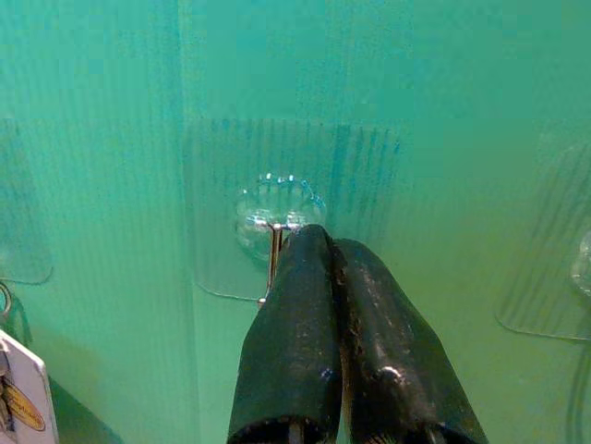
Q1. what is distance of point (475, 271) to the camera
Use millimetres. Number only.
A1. 111

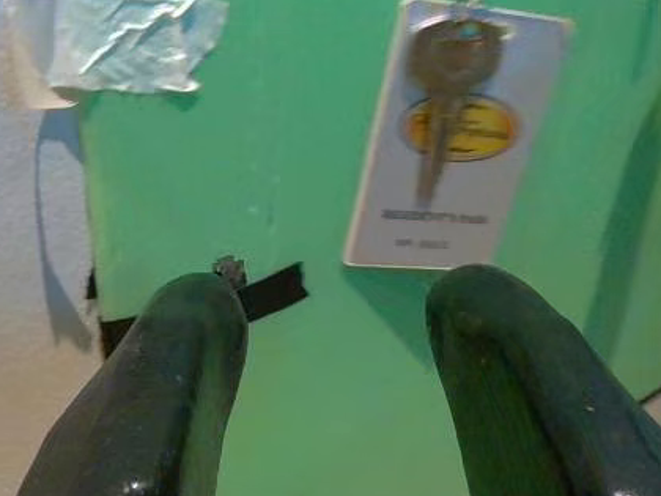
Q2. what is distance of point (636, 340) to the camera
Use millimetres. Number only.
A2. 356

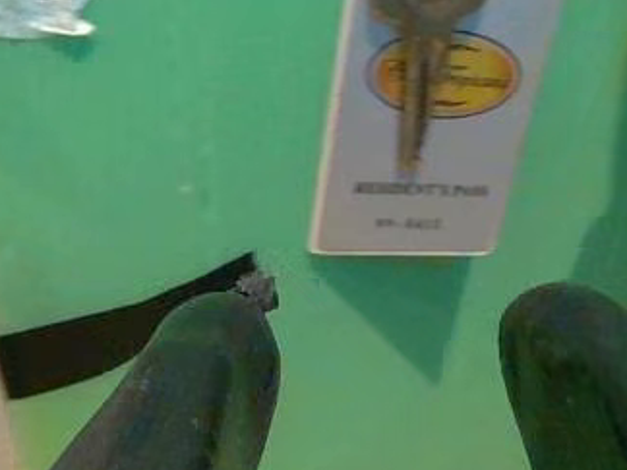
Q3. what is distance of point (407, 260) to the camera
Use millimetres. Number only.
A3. 211

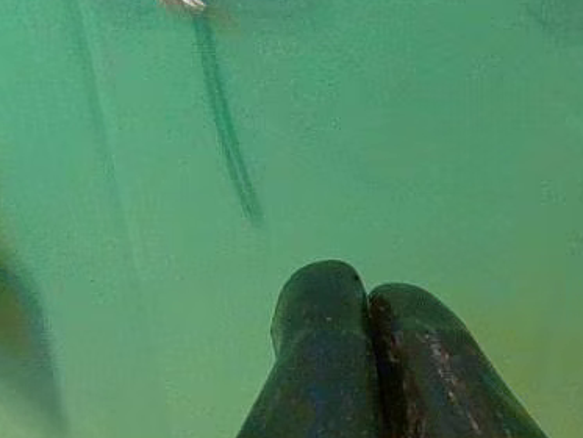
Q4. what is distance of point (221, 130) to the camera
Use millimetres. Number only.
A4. 137

